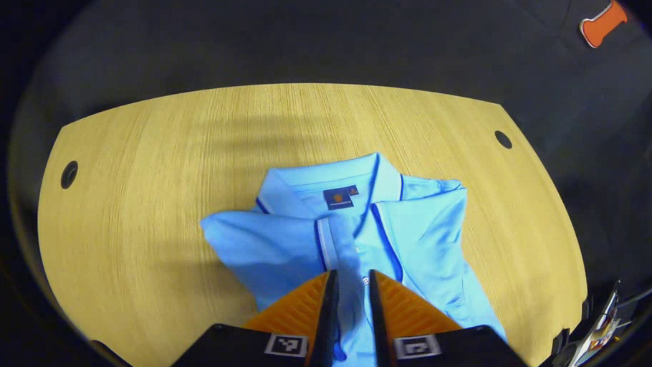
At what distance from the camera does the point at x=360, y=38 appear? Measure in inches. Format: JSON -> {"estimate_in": 9.9}
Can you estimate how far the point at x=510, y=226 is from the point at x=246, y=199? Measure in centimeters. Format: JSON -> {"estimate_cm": 39.5}
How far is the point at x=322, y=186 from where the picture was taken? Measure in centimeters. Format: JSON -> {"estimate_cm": 26.6}
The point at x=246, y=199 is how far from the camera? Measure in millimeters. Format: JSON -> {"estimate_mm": 251}
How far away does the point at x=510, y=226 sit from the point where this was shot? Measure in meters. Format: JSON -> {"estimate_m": 0.279}
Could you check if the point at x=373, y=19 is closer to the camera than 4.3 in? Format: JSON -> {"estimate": false}
